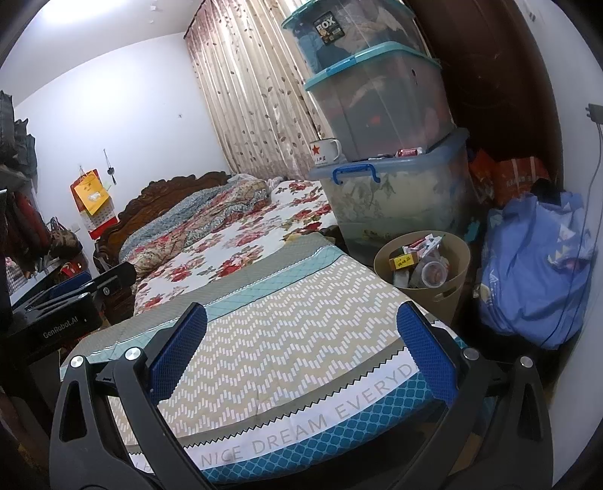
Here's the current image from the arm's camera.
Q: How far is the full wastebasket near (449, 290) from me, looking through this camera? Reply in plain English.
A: I'd say 35.6 centimeters.
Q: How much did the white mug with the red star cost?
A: Can't tell from the photo.
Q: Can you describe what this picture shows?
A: A robot gripper is held in front of a bed with patterned bedding in a bedroom, with stacked plastic storage boxes, a full bin and a blue bag to the right.
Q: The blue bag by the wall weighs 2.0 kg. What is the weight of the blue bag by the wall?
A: 2.0 kg
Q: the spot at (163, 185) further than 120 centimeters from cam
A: yes
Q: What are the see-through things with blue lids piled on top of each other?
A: They are plastic storage boxes.
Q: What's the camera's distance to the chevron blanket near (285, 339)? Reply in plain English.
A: That's 36.0 centimeters.
